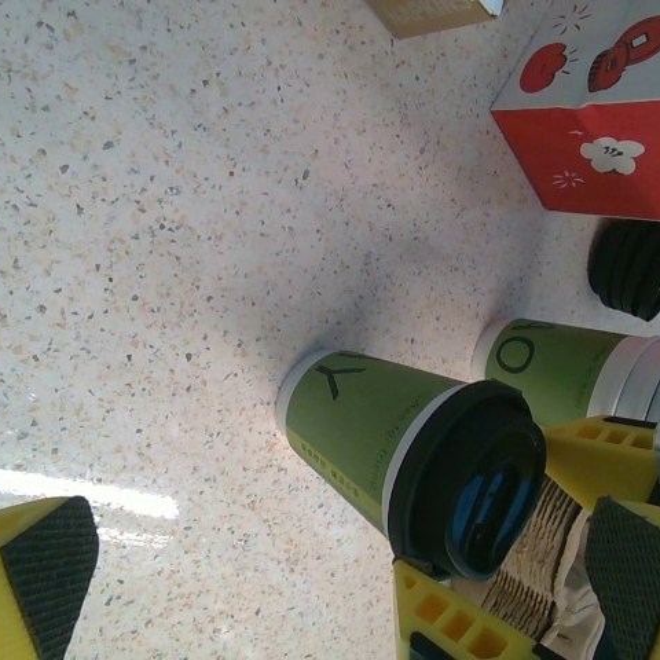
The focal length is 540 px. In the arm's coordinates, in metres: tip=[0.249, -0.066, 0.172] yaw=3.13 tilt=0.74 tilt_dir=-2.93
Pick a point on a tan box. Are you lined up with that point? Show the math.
Tan box: at (410, 24)
Spot straight below the gripper: (69, 318)
Offset right in the picture ≈ 0.171 m
Offset up in the picture ≈ 0.121 m
Picture right, in the arm's axes = (cos(yaw), sin(yaw)) = (cos(3.13), sin(3.13)) = (-1.000, 0.012)
Picture up, in the arm's axes = (-sin(yaw), cos(yaw)) = (-0.012, -1.000)
Move = offset right × picture right + offset up × picture up = 0.171 × (-1.000, 0.012) + 0.121 × (-0.012, -1.000) = (-0.172, -0.119) m
Goal = tip + move = (0.249, -0.066) + (-0.172, -0.119) = (0.077, -0.185) m
Length of the move = √((-0.172)² + (-0.119)²) = 0.209 m
Lined up (within 0.02 m)? 0.209 ≥ 0.02, so no
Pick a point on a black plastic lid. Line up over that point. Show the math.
Black plastic lid: at (468, 481)
Spot straight below the gripper: (69, 318)
Offset right in the picture ≈ 0.098 m
Offset up in the picture ≈ -0.056 m
Picture right, in the arm's axes = (cos(yaw), sin(yaw)) = (cos(3.13), sin(3.13)) = (-1.000, 0.012)
Picture up, in the arm's axes = (-sin(yaw), cos(yaw)) = (-0.012, -1.000)
Move = offset right × picture right + offset up × picture up = 0.098 × (-1.000, 0.012) + (-0.056) × (-0.012, -1.000) = (-0.097, 0.057) m
Goal = tip + move = (0.249, -0.066) + (-0.097, 0.057) = (0.152, -0.009) m
Length of the move = √((-0.097)² + 0.057²) = 0.113 m
Lined up before the move (within 0.02 m)? 0.113 ≥ 0.02, so no
